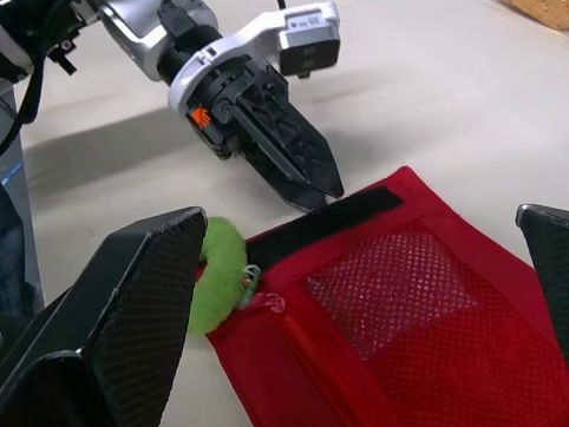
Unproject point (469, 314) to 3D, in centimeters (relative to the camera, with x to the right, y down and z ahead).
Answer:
(10.2, 5.5, 24.7)

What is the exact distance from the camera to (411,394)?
218 mm

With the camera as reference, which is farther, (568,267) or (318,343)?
(318,343)

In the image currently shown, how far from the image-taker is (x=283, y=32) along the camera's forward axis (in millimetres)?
279

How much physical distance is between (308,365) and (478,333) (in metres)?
0.09

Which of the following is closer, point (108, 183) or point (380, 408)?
point (380, 408)

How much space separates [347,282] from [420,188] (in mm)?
101

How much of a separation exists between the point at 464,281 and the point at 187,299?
0.696 ft

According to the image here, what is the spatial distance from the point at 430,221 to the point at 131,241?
25.1 cm

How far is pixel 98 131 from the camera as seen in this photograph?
374 millimetres

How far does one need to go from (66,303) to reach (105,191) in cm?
27.8

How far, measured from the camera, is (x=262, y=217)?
305 mm

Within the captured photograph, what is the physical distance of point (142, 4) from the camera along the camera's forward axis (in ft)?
0.91

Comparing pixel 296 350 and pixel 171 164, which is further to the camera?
pixel 171 164

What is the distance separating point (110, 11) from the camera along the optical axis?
27.9cm

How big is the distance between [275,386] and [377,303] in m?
0.07

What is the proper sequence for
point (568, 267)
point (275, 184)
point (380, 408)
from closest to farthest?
point (568, 267) < point (380, 408) < point (275, 184)

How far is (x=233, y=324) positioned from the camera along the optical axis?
0.822ft

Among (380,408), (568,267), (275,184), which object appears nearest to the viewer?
(568,267)

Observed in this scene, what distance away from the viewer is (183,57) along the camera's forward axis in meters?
0.28

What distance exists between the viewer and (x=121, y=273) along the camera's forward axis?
6.9cm

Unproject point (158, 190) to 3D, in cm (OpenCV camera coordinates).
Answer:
(-8.6, -1.6, 32.4)

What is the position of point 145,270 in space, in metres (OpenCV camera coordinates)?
(-0.021, 0.009, 0.072)
